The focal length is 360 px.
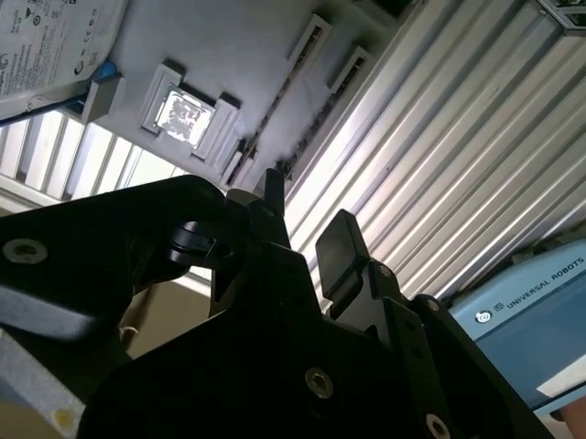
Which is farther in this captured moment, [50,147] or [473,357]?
[50,147]

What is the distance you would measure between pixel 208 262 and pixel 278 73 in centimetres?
21.0

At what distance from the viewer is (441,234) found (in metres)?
0.355

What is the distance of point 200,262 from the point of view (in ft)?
0.332

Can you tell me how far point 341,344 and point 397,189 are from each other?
0.883 feet

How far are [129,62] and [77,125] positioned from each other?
0.077 m

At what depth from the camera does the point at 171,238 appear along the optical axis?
0.313 feet

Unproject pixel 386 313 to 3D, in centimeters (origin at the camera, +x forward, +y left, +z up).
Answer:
(9.4, -2.5, -2.5)

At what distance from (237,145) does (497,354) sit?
35.7cm

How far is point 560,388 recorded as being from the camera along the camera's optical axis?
0.423 meters

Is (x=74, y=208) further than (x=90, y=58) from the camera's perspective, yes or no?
No

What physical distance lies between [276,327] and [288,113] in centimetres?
24.0

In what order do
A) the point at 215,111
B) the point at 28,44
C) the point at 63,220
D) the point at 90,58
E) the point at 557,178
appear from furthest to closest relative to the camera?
the point at 557,178, the point at 215,111, the point at 90,58, the point at 28,44, the point at 63,220

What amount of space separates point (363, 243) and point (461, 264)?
0.939ft

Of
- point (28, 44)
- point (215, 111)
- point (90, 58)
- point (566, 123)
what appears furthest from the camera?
point (566, 123)

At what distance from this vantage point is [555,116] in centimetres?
29.9

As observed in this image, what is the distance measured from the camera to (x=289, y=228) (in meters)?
0.351

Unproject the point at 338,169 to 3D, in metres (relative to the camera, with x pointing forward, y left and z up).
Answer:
(0.321, -0.041, 0.044)

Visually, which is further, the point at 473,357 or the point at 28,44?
the point at 28,44

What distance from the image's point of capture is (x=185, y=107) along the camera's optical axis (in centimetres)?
27.4

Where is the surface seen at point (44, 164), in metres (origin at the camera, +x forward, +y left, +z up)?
(0.315, 0.218, 0.048)

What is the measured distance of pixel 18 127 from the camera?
29.9 cm

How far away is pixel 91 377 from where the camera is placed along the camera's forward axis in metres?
0.060
